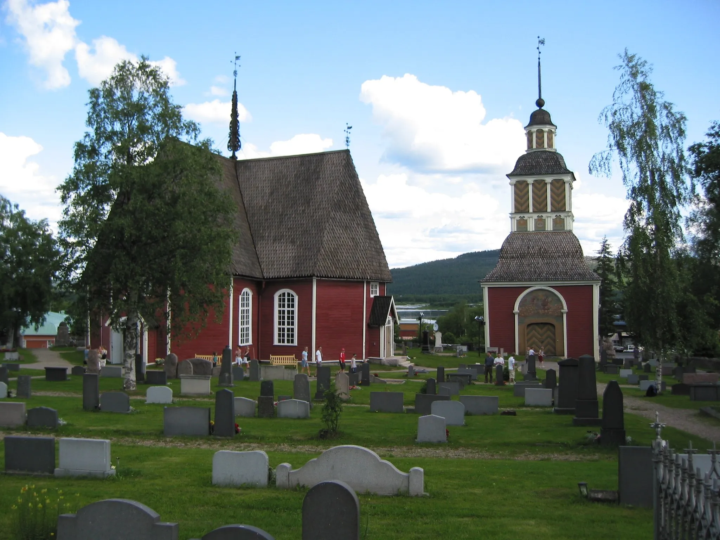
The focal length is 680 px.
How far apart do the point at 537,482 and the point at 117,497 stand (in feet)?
21.3

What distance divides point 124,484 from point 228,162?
32742mm

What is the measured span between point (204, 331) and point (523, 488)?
24.6m

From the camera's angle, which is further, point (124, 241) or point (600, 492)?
point (124, 241)

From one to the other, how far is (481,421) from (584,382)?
277 cm

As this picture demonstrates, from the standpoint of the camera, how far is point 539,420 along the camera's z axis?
1803cm

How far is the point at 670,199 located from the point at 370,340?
65.4 ft

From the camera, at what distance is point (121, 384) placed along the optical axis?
25578 mm

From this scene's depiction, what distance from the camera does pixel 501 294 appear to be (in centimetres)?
4641

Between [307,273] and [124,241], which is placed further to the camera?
[307,273]

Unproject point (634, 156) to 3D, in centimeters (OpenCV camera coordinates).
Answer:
(925, -383, 2302)

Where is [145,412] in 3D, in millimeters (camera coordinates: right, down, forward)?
(-5744, 3831, 18328)

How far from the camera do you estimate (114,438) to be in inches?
594

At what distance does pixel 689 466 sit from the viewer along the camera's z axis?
534cm

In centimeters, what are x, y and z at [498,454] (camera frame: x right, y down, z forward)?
(283, 378, 1400)

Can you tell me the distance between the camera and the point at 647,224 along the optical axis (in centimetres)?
2298

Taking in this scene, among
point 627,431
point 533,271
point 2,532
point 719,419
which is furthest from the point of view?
point 533,271

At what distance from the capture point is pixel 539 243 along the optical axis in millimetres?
47312

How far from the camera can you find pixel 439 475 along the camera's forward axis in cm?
1141

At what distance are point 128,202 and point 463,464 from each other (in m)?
15.3

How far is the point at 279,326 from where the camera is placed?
37.2 meters

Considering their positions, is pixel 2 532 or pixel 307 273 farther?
pixel 307 273

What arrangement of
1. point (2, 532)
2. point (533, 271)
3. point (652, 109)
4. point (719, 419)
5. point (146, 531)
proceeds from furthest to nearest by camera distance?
point (533, 271) → point (652, 109) → point (719, 419) → point (2, 532) → point (146, 531)
